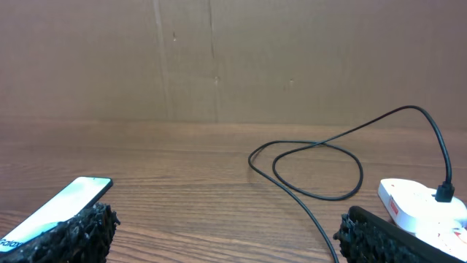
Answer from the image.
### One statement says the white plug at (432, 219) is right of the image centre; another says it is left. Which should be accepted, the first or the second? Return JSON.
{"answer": "the first"}

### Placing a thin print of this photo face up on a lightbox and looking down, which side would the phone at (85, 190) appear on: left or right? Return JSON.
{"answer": "left"}

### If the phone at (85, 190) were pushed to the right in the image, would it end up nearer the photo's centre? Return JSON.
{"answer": "yes"}

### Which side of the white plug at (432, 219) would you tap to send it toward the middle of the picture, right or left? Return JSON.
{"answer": "right"}

